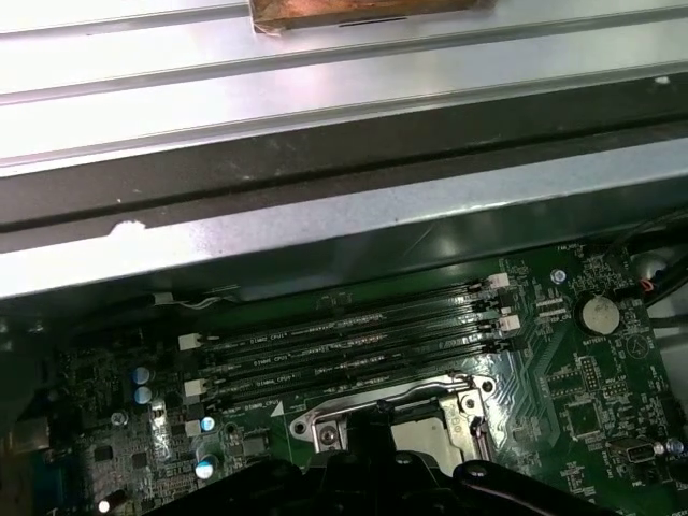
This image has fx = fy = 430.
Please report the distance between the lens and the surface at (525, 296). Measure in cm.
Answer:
22.4 cm or so.
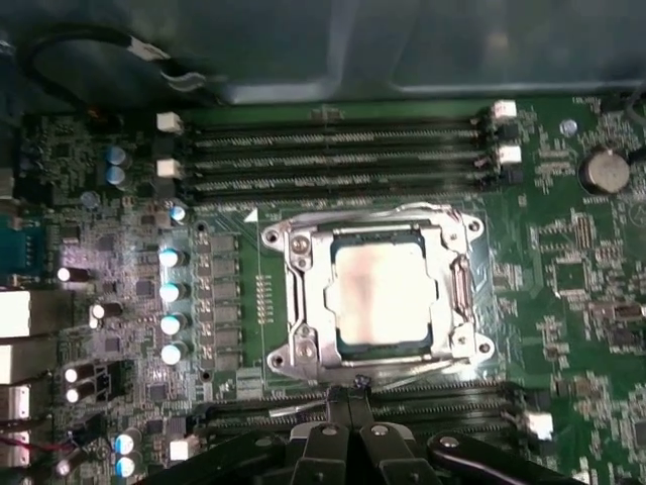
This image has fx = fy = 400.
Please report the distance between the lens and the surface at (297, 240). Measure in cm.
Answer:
18.0 cm or so.
